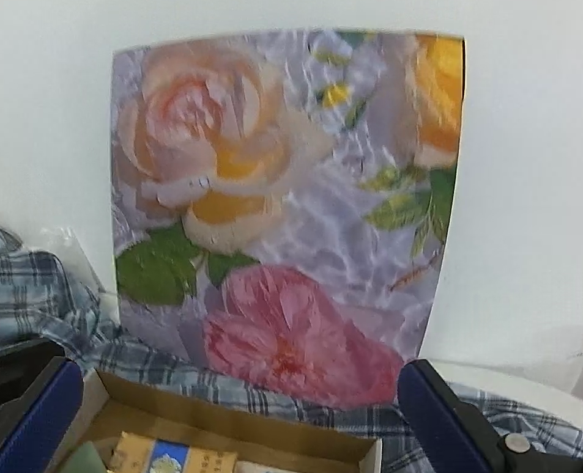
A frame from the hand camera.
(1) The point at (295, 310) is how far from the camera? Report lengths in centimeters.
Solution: 28.6 cm
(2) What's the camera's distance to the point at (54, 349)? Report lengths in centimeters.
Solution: 11.3 cm
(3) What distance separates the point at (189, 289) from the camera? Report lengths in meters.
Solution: 0.317 m
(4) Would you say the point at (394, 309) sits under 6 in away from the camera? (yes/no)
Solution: no
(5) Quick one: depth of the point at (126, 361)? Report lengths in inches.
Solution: 12.3 in
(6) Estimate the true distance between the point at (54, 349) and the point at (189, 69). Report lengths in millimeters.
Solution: 235 mm
